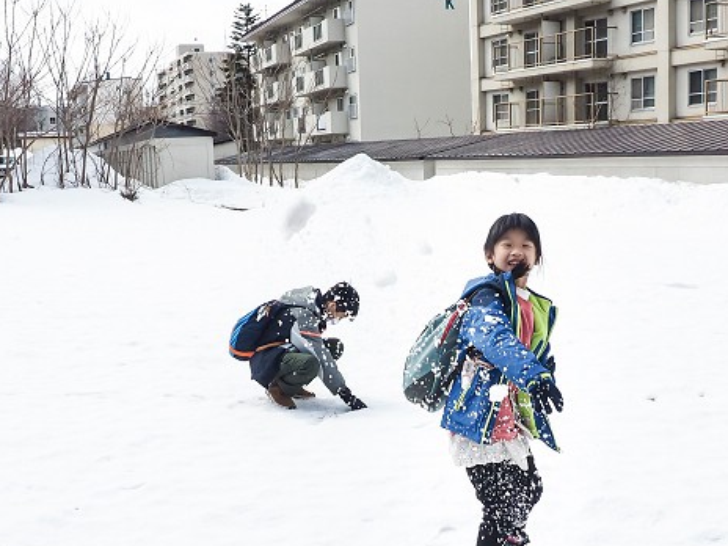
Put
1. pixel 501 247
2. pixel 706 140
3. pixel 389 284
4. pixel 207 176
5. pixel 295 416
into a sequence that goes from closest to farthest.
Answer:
pixel 501 247, pixel 295 416, pixel 389 284, pixel 706 140, pixel 207 176

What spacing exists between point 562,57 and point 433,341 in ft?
109

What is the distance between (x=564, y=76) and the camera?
114ft

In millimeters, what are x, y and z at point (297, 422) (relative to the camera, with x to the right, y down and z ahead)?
(-455, 1037, 6374)

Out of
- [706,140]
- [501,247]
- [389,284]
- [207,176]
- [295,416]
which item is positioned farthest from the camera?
[207,176]

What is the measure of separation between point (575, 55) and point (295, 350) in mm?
29872

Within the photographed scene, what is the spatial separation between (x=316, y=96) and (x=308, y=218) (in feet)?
126

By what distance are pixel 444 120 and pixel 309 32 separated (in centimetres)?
912

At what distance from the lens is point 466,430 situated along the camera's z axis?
334 centimetres

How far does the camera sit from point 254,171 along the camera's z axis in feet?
134

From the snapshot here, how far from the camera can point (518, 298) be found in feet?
11.1

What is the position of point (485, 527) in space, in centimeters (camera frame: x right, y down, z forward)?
(46, 96, 340)

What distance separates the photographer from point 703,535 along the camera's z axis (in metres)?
4.20

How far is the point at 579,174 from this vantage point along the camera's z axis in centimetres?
2440

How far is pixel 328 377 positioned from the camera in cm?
662

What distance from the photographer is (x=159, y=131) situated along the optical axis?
3604cm

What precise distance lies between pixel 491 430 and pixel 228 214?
60.6ft

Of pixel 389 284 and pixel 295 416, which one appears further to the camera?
pixel 389 284

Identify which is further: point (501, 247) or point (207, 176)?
point (207, 176)

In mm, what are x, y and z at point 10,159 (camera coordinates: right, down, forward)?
(-8472, -2715, 23010)

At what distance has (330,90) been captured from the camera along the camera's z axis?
48598 mm

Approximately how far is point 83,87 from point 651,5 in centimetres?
1836

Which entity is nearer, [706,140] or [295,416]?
[295,416]
